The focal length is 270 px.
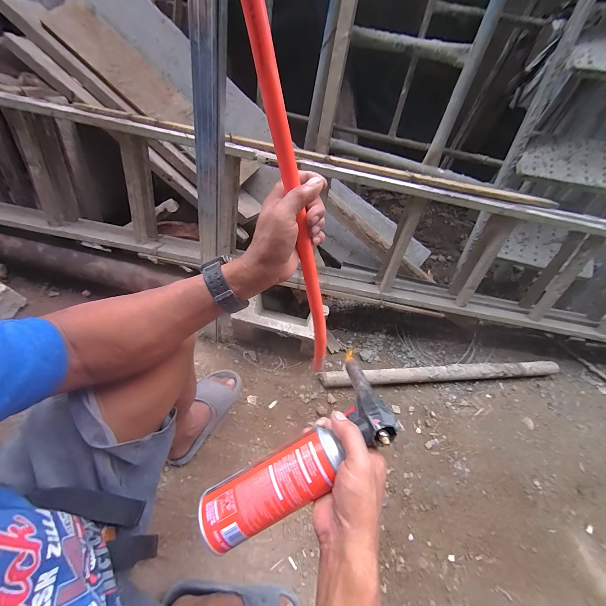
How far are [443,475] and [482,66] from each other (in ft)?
4.75

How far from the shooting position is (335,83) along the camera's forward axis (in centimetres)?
102.4

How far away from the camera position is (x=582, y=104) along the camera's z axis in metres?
0.93

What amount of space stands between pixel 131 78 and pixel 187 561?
1.40m

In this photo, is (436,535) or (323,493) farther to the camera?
(436,535)

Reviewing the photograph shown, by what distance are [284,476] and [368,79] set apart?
1.58 meters

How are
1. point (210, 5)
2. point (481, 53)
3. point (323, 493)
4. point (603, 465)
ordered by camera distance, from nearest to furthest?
point (323, 493), point (210, 5), point (603, 465), point (481, 53)

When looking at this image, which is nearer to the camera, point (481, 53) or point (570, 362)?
point (481, 53)

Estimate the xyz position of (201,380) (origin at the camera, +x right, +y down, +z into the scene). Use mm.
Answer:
(-312, 237, 828)

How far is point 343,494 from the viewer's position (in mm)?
262

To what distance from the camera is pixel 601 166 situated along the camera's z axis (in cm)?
87.2

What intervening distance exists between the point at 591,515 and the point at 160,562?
1124 millimetres

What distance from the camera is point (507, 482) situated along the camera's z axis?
77.8 centimetres

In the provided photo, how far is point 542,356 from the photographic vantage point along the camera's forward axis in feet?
3.44

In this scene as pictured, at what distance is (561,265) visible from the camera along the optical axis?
92.9cm

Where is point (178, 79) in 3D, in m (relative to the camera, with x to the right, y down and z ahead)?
(-0.442, -0.792, 0.959)

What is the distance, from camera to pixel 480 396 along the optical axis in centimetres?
92.7

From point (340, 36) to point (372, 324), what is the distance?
103.9 cm

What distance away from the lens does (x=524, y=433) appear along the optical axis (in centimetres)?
86.6

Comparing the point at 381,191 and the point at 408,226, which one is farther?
the point at 381,191

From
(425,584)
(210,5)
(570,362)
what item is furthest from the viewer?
(570,362)

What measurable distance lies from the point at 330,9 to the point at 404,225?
85.7 centimetres

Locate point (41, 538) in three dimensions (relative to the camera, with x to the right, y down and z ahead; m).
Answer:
(-0.245, 0.220, 0.253)
